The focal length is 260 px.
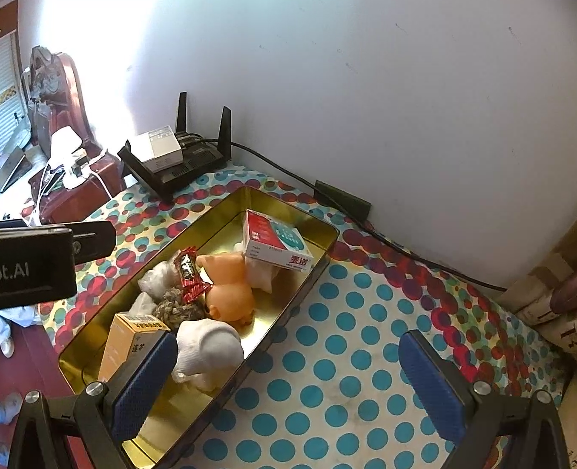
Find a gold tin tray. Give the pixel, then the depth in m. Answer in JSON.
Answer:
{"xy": [288, 307], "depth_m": 0.245}

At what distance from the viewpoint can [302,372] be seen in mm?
247

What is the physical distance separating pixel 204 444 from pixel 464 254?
0.420 m

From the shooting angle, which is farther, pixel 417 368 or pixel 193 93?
pixel 193 93

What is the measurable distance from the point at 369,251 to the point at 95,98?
1.097 m

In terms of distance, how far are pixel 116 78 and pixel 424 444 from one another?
1.060m

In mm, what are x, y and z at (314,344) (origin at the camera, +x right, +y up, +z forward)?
(28, -120, 270)

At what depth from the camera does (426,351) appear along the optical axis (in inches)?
3.27

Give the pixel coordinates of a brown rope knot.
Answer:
(173,307)

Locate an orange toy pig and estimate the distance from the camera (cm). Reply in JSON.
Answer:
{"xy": [228, 290], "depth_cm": 24.7}

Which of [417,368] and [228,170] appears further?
[228,170]

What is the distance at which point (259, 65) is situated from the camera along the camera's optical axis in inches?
13.88

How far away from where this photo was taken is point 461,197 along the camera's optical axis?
297mm

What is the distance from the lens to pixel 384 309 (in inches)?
12.01

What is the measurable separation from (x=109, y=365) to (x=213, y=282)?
0.133 metres

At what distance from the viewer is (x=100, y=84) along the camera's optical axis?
0.641 m

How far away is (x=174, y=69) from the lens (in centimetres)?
44.3

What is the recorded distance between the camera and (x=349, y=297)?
1.033 feet

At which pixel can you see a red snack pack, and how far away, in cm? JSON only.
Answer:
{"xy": [188, 274], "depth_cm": 24.6}

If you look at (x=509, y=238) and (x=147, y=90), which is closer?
(x=509, y=238)

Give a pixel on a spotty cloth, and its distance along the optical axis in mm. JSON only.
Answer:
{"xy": [331, 392], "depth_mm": 232}

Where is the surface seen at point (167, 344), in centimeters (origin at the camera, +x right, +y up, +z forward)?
(-5.0, -4.4, 9.2)
